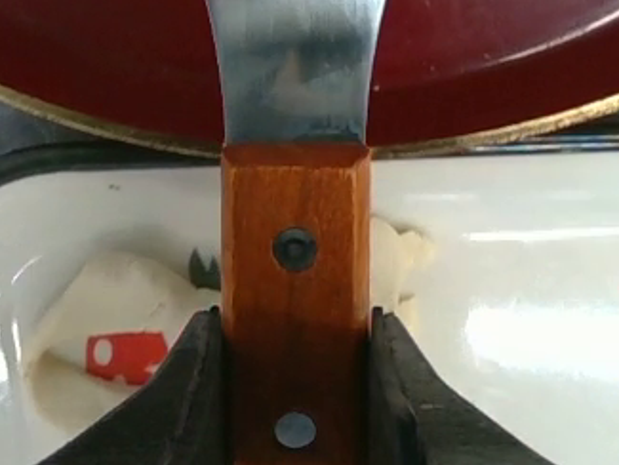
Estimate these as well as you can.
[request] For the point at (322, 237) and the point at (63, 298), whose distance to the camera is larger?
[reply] the point at (63, 298)
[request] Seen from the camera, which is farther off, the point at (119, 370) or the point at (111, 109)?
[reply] the point at (119, 370)
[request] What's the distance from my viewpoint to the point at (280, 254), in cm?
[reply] 12.6 cm
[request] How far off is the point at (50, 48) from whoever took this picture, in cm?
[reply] 16.6 cm
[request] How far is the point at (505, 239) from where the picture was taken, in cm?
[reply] 17.6 cm
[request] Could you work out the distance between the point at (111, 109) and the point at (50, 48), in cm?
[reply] 2.3 cm
